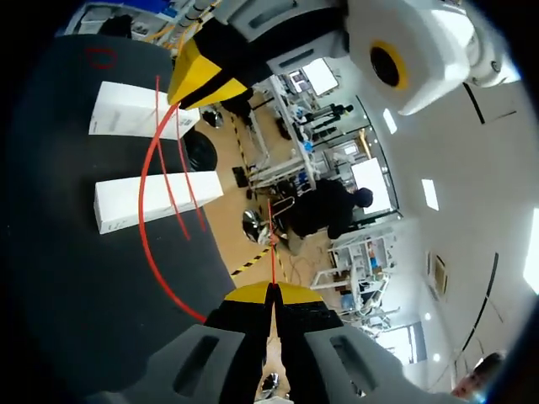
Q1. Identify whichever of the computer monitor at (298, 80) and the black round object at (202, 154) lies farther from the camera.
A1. the computer monitor

